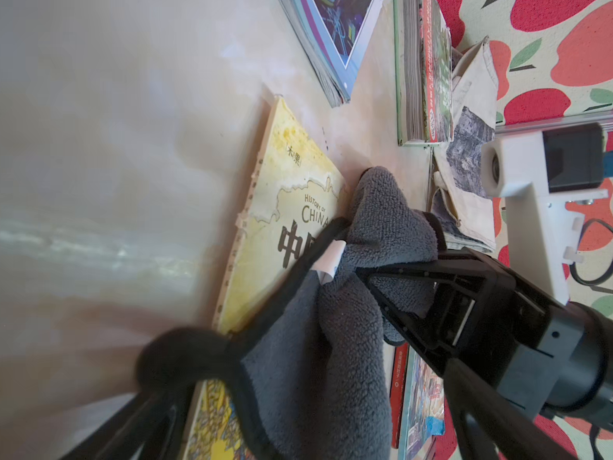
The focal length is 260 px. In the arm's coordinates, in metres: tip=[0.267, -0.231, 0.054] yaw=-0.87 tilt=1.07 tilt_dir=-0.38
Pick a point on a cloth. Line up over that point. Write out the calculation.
Cloth: pixel (353, 317)
Where the gripper would land: (256, 346)
Offset right in the picture ≈ 0.045 m
Offset up in the picture ≈ 0.002 m
Picture right, in the arm's axes = (cos(yaw), sin(yaw)) = (cos(-0.87), sin(-0.87)) = (0.645, -0.764)
Picture up, in the arm's axes = (-sin(yaw), cos(yaw)) = (0.764, 0.645)
Move = offset right × picture right + offset up × picture up = 0.045 × (0.645, -0.764) + 0.002 × (0.764, 0.645) = (0.031, -0.033) m
Goal = tip + move = (0.267, -0.231) + (0.031, -0.033) = (0.298, -0.264) m
Length of the move = √(0.031² + (-0.033)²) = 0.045 m
Lined up before moving (within 0.02 m)? 0.045 ≥ 0.02, so no
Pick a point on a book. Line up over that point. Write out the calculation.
Book: pixel (293, 204)
Where the gripper would land: (256, 346)
Offset right in the picture ≈ 0.032 m
Offset up in the picture ≈ 0.058 m
Picture right, in the arm's axes = (cos(yaw), sin(yaw)) = (cos(-0.87), sin(-0.87)) = (0.645, -0.764)
Picture up, in the arm's axes = (-sin(yaw), cos(yaw)) = (0.764, 0.645)
Move = offset right × picture right + offset up × picture up = 0.032 × (0.645, -0.764) + 0.058 × (0.764, 0.645) = (0.065, 0.013) m
Goal = tip + move = (0.267, -0.231) + (0.065, 0.013) = (0.332, -0.218) m
Length of the move = √(0.065² + 0.013²) = 0.066 m
Lined up before moving (within 0.02 m)? 0.066 ≥ 0.02, so no
